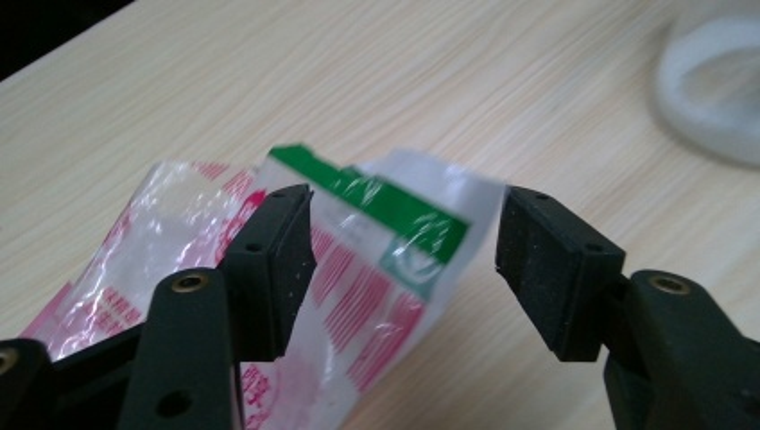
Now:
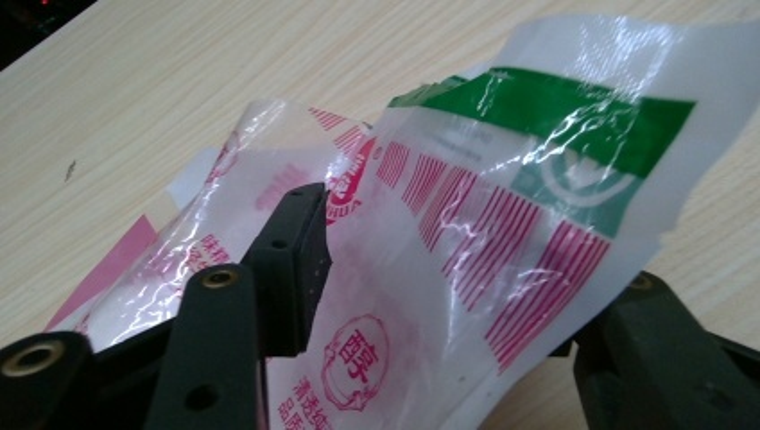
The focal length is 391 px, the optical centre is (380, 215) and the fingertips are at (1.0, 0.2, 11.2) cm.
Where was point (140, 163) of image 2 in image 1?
[68, 231]
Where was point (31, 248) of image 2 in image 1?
out of view
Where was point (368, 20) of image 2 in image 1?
[285, 100]
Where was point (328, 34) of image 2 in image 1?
[252, 111]
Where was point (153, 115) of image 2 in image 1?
[82, 184]
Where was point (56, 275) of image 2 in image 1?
out of view
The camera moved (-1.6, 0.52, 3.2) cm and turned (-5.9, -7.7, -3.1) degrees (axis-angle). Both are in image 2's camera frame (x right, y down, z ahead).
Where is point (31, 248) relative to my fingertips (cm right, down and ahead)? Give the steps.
In image 1: out of view, so can't triangulate
Depth by eye ≈ 22.0 cm
Right of the camera ≈ -19.9 cm
Down from the camera ≈ 1.9 cm
Offset = (right, down, depth) − fingertips = (-19.9, 1.9, 22.0) − (1.0, 0.2, 11.2) = (-20.9, 1.7, 10.8) cm
If I closed now, would that point be between the fingertips? no
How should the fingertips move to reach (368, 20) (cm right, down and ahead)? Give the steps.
In image 1: (285, 100)
Lens distortion: small
Without the rotation = (285, 100) rotated by (5.9, 7.7, 3.1) degrees = (344, 54)
Shift in y = 54 − 20 = 34 px
Pixels from centre = 54 − 215 = -161 px
Depth = (focal length × move down − pixels from centre × move ahead) ÷ shift = (391 × 0.52 − (-161) × 3.2) ÷ 34 = (203.32 − (-515.2)) ÷ 34 = 718.52 ÷ 34 = 21.1 cm
Right of the camera = (x − centre x) × depth ÷ focal length = (368 − 380) × 21.1 ÷ 391 = -0.6 cm
Down from the camera = (y − centre y) × depth ÷ focal length = (20 − 215) × 21.1 ÷ 391 = -10.5 cm
Offset = (right, down, depth) − fingertips = (-0.6, -10.5, 21.1) − (1.0, 0.2, 11.2) = (-1.6, -10.7, 9.9) cm
If I closed now, would that point be between the fingertips? no
